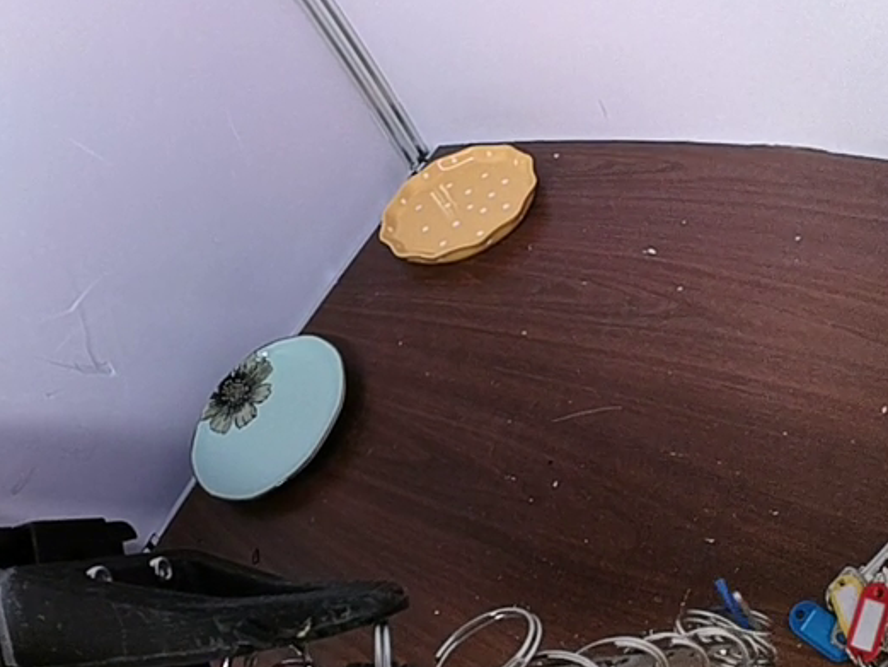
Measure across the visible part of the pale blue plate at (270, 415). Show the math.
True span ~ 19.1 cm
Edges: (216, 495), (319, 340)
Span in the image = sqrt((319 - 216)**2 + (495 - 340)**2) = 186 px
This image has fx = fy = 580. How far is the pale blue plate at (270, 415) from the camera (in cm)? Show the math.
Depth = focal length * true span / span in the image = 580 * 19.1 / 186 = 59.6 cm
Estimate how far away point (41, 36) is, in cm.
45.2
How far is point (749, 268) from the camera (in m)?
0.41
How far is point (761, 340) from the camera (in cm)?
37.1
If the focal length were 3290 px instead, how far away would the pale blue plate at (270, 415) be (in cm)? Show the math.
Depth = focal length * true span / span in the image = 3290 * 19.1 / 186 = 337.8 cm
